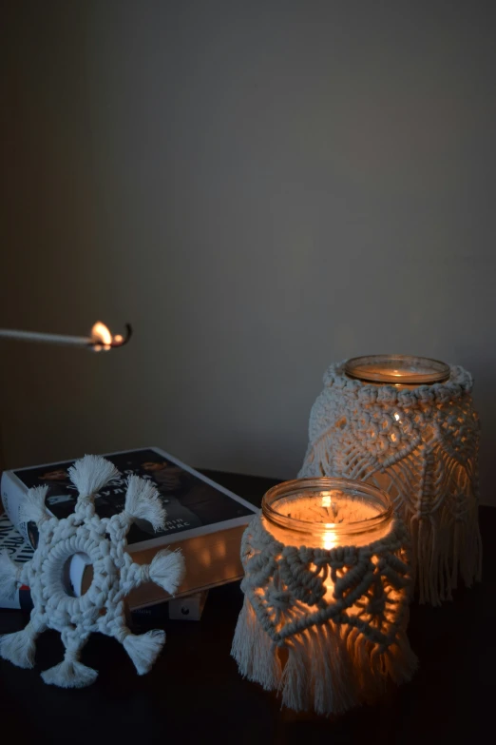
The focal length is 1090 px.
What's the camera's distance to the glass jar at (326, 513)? Roughly 0.687 m.
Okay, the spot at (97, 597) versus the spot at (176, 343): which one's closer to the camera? The spot at (97, 597).
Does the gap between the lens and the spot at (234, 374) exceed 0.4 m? Yep.
